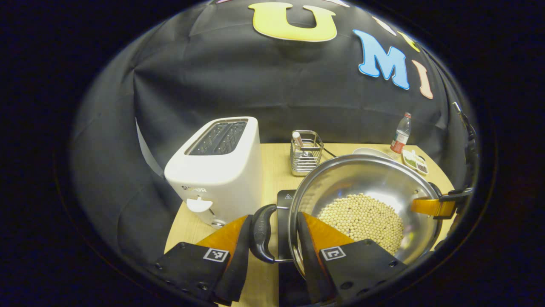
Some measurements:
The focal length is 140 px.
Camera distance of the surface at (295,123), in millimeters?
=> 503 mm.
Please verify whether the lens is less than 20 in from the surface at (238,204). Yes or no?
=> Yes.
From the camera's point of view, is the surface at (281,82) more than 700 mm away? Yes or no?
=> No.
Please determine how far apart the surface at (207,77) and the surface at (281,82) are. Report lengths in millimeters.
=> 262 mm.
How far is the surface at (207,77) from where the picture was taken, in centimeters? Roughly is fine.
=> 37 cm.
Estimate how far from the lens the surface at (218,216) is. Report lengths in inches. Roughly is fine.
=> 8 in.
